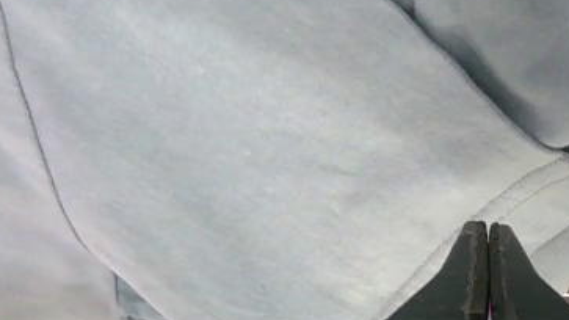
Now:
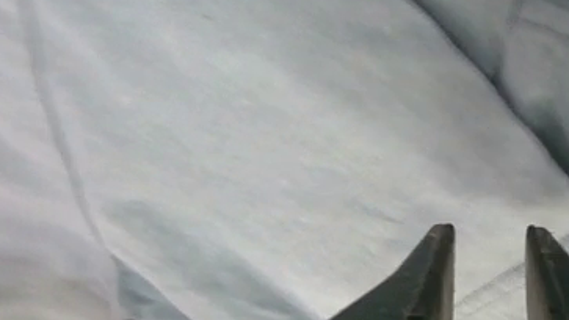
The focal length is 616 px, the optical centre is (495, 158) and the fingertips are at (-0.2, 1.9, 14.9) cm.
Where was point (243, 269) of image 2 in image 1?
[213, 266]
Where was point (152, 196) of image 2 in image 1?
[124, 192]
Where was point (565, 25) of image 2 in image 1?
out of view
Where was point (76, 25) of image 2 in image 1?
[41, 12]
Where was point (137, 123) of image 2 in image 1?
[104, 110]
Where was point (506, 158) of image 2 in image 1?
[433, 86]
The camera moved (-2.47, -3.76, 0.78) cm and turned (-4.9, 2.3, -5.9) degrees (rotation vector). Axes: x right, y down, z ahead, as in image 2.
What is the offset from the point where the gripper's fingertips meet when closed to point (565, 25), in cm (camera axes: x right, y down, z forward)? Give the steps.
In image 1: out of view, so can't triangulate
Depth by eye: about 14.2 cm
Right of the camera = (x - centre x) * depth / focal length = (565 - 495) * 14.2 / 616 = 1.6 cm
Down from the camera = (y - centre y) * depth / focal length = (25 - 158) * 14.2 / 616 = -3.1 cm
From the fingertips = (right, down, depth) - fingertips = (1.6, -3.1, 14.2) - (-0.2, 1.9, 14.9) = (1.8, -5.0, -0.7) cm
Between the fingers? no
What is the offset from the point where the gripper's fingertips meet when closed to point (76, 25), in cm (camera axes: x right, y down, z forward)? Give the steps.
In image 1: (41, 12)
Lens distortion: small
With the camera's turn undone = (41, 12) rotated by (4.9, -2.3, 5.9) degrees = (9, -101)
Disparity in y = -101 - 25 = -126 px
Pixels from centre = -101 - 158 = -259 px
Depth = (focal length * move down - pixels from centre * move ahead) / disparity = (616 * (-3.76) - (-259) * 0.78) / (-126) = (-2316.16 - (-202.02)) / (-126) = -2114.14 / (-126) = 16.8 cm
Right of the camera: about -11.6 cm
Down from the camera: about -3.7 cm
From the fingertips = (right, down, depth) - fingertips = (-11.6, -3.7, 16.8) - (-0.2, 1.9, 14.9) = (-11.4, -5.6, 1.9) cm
Between the fingers? no
